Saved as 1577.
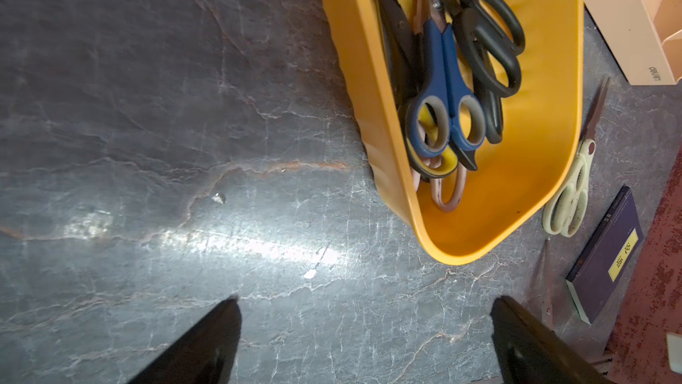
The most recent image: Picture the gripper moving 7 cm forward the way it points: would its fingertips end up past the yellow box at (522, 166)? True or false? False.
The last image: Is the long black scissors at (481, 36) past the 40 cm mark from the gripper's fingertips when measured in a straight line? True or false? False.
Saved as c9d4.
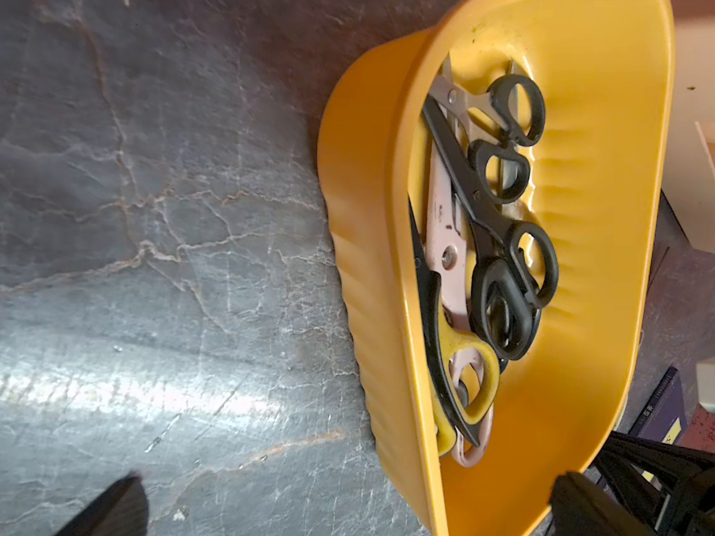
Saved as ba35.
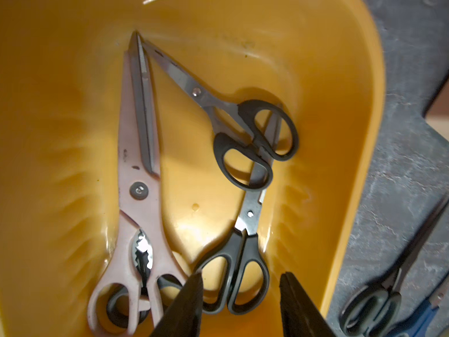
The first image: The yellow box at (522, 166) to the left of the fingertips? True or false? False.
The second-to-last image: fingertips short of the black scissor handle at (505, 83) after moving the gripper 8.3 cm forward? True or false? True.
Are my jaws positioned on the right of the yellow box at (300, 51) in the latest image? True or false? False.
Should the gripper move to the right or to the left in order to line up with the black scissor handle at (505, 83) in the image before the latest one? Right.
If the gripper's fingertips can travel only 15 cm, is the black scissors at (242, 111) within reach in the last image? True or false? True.
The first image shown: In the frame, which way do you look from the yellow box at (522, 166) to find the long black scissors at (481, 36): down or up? Up.
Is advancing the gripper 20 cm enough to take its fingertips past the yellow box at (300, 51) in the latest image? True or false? True.
